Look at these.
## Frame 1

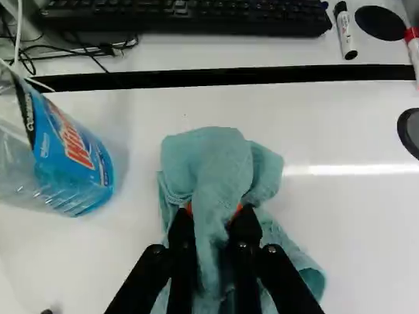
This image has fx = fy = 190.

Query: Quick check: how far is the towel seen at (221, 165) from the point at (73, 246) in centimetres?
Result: The segment joining the towel seen at (221, 165) and the point at (73, 246) has a length of 18.7 centimeters.
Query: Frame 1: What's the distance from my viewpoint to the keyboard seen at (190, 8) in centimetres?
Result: The keyboard seen at (190, 8) has a depth from the camera of 28.8 centimeters.
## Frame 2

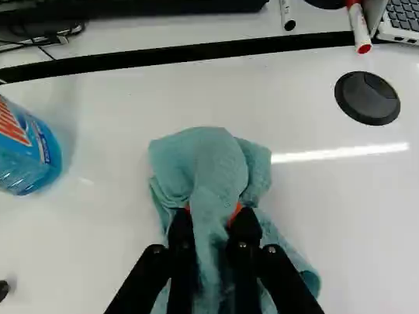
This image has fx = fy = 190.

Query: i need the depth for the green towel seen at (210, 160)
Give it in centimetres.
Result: The camera's distance to the green towel seen at (210, 160) comes out to 14.3 centimeters.
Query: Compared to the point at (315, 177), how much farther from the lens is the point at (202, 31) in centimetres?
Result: Seen from the camera, the point at (202, 31) lies further off than the point at (315, 177) by about 8.6 centimeters.
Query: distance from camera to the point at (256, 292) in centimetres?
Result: The depth of the point at (256, 292) is 9.2 centimeters.
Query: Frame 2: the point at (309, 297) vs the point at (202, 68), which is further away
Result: Comparing how far the point at (309, 297) and the point at (202, 68) are from the camera, the farther is the point at (202, 68).
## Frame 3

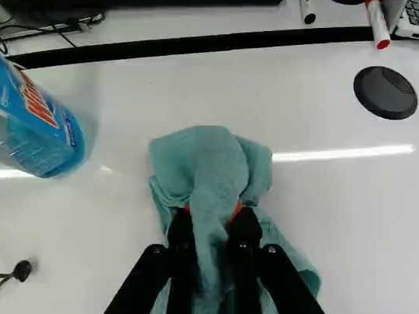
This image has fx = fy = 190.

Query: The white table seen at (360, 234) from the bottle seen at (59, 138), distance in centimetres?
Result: The vector from the white table seen at (360, 234) to the bottle seen at (59, 138) has a length of 33.4 centimeters.
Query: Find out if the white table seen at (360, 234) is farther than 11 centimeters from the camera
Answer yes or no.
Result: Yes
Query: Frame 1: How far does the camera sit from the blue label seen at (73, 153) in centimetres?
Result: The range from the camera to the blue label seen at (73, 153) is 15.7 centimeters.
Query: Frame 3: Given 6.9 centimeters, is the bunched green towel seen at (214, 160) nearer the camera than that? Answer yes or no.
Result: No
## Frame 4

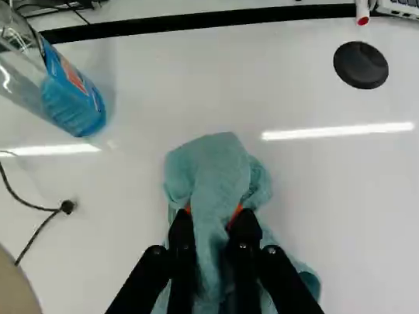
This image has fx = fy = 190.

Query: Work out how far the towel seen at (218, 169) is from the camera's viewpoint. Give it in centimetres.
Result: The camera depth at the towel seen at (218, 169) is 13.3 centimeters.
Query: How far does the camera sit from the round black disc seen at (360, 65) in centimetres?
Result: From the viewpoint of this photo, the round black disc seen at (360, 65) is 30.1 centimeters away.
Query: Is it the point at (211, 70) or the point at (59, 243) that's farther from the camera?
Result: Comparing how far the point at (211, 70) and the point at (59, 243) are from the camera, the farther is the point at (211, 70).
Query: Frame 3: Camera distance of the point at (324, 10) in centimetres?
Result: The camera depth at the point at (324, 10) is 31.3 centimeters.
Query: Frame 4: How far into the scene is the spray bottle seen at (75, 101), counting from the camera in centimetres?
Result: Seen from the camera, the spray bottle seen at (75, 101) lies at a depth of 22.5 centimeters.
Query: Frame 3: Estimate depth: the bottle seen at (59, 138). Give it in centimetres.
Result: The range from the camera to the bottle seen at (59, 138) is 19.2 centimeters.
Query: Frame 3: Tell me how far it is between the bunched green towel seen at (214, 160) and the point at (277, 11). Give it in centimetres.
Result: A string stretched from the bunched green towel seen at (214, 160) to the point at (277, 11) would measure 31.0 centimeters.
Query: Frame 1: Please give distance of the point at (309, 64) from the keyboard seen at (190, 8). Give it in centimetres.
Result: The segment joining the point at (309, 64) and the keyboard seen at (190, 8) has a length of 19.5 centimeters.
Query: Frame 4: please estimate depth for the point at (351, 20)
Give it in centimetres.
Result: The point at (351, 20) sits 32.7 centimeters from the camera.
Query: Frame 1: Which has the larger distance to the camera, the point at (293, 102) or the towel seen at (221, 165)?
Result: Of the point at (293, 102) and the towel seen at (221, 165), the more remote from the camera is the point at (293, 102).
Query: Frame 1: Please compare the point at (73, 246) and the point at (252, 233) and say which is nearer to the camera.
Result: For the point at (73, 246) versus the point at (252, 233), closer to the camera is the point at (252, 233).
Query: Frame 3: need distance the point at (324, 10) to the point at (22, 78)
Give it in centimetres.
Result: As the crow flies, the point at (324, 10) to the point at (22, 78) is 42.1 centimeters.
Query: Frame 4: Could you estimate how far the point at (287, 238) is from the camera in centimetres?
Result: The camera sees the point at (287, 238) at a depth of 23.6 centimeters.
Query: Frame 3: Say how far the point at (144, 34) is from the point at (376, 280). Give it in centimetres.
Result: The point at (144, 34) and the point at (376, 280) sit about 43.4 centimeters from each other.
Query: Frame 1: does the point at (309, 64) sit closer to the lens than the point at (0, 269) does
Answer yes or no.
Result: No
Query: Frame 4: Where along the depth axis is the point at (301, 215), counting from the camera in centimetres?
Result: Seen from the camera, the point at (301, 215) lies at a depth of 24.4 centimeters.
